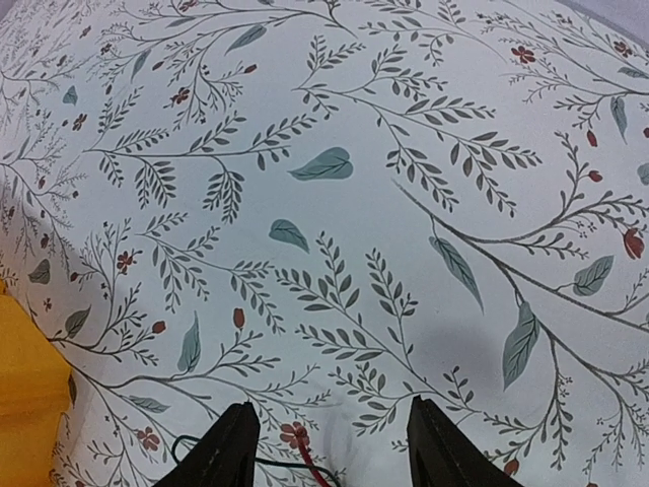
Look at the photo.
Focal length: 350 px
Not the pixel distance, the real one: how far is the spot at pixel (77,463) from the spot at pixel (43,222), in centimetres?
18.3
From this vantage point, how far off is the spot at pixel (346,458), in centimetres?
14.0
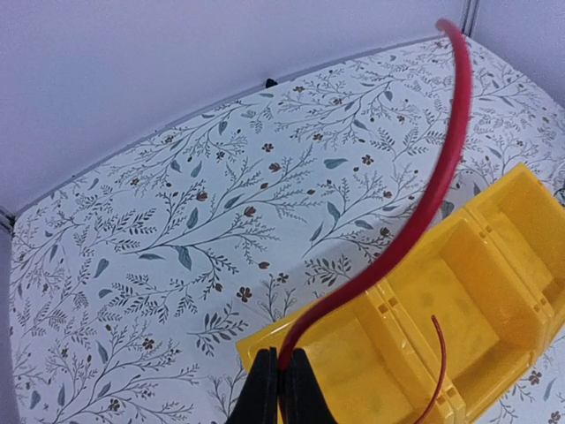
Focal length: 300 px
Not the pixel distance, the real one: how far is the spot at pixel (184,276) from the spot at pixel (259,406), in centimetres?
30.0
From this vantage point, how far off is the spot at pixel (426,272), in centimetres?
29.8
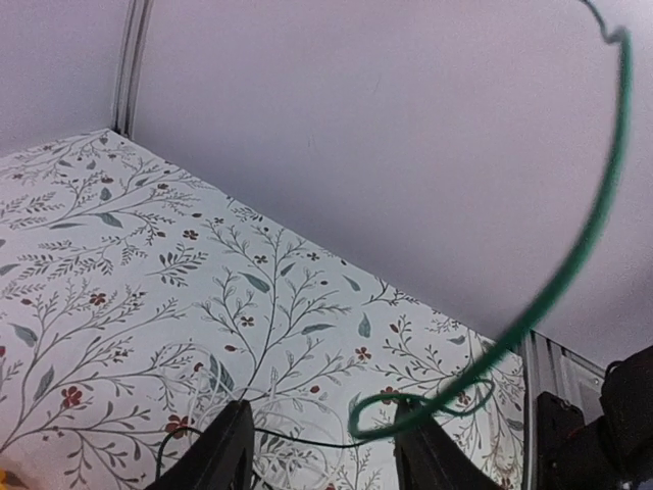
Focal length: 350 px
Not the pixel distance, the real one: how far is the spot at pixel (134,129) from the spot at pixel (290,65), in centimetres?
34.5
From this vantage point, how far off is the spot at pixel (134,129), in centimetres?
55.5
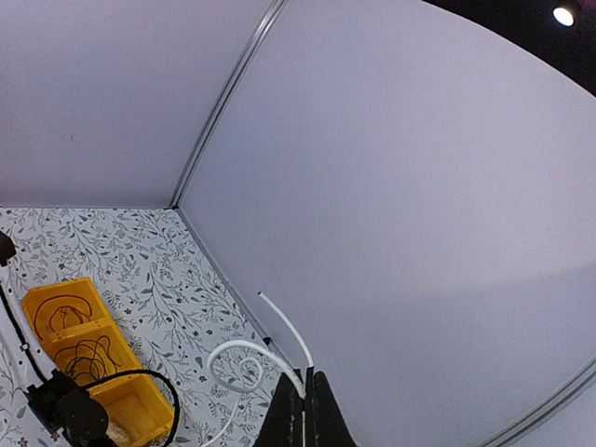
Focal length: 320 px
Not the pixel distance, the real one: how far is the spot at pixel (307,293) from the spot at pixel (515,89), in centimetres?
66.1
From this vantage point, how far off is the spot at pixel (437,342), in centimetres?
58.3
